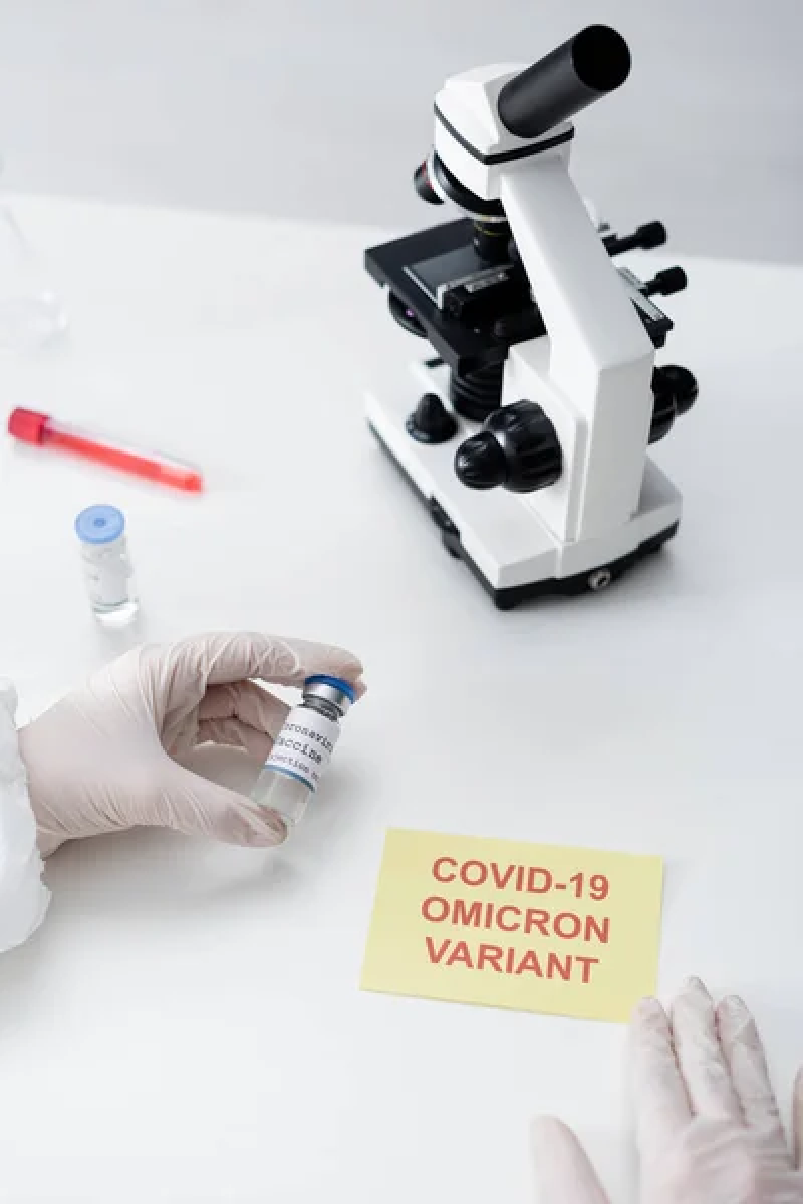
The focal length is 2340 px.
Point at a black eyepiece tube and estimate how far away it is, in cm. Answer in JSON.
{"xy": [565, 83], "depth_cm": 98.3}
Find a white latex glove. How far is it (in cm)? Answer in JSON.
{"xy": [161, 725], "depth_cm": 105.6}
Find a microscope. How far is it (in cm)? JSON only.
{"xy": [530, 340], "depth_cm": 110.6}
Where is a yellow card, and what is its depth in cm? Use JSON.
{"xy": [514, 926], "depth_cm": 102.3}
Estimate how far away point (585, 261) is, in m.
1.06
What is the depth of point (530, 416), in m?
1.08
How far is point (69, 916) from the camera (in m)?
1.03
